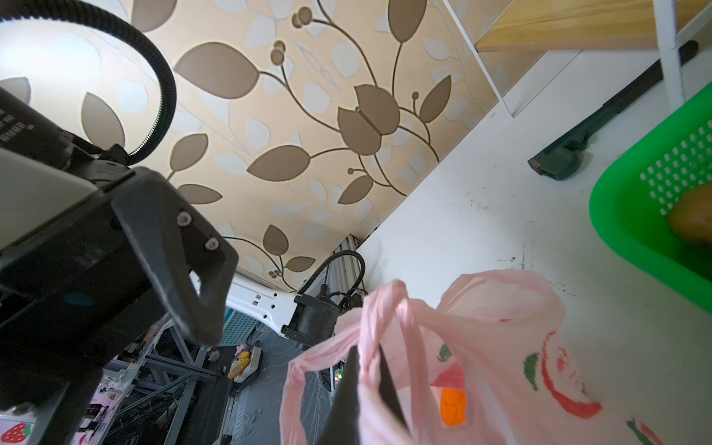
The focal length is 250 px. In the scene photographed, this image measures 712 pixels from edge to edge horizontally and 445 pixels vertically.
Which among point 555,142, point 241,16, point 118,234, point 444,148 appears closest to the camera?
point 118,234

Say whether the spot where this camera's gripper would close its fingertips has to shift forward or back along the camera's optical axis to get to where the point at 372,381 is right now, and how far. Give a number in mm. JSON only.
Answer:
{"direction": "back", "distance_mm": 22}

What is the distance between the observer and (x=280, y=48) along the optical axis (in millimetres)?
510

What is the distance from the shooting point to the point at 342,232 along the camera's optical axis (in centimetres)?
74.4

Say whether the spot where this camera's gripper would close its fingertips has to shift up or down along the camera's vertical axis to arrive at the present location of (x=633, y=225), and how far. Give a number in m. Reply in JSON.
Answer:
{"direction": "up", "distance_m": 0.043}

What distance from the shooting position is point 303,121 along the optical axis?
58.2 centimetres

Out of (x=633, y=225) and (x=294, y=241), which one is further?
(x=294, y=241)

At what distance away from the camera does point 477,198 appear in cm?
46.6

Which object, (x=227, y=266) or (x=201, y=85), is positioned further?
(x=201, y=85)

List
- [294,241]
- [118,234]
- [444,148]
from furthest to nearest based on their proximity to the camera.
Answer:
[294,241]
[444,148]
[118,234]

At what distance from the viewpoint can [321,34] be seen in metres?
0.51

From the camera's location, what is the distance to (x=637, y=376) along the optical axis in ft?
0.73

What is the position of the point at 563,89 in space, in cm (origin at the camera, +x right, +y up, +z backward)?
(35.9, 21.4, -45.2)

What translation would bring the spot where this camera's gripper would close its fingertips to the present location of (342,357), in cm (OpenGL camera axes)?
(-1.3, -3.1, -5.9)

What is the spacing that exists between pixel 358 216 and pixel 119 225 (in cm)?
61.5

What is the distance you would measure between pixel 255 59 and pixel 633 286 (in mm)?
671

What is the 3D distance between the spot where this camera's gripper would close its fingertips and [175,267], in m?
0.08

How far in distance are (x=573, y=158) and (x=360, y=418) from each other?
42.6cm

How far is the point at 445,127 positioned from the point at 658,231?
18.98 inches

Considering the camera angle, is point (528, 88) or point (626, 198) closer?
point (626, 198)

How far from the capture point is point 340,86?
1.846 feet

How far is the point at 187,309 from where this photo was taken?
9.5 cm

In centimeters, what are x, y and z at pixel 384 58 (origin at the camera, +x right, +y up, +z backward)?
(4.3, 32.9, -55.3)

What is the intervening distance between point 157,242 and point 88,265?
5.0 cm

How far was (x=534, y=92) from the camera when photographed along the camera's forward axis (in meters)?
0.50

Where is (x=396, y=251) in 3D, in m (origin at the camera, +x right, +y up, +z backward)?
(0.070, -0.075, -0.556)

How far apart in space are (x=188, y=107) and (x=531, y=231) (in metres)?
0.68
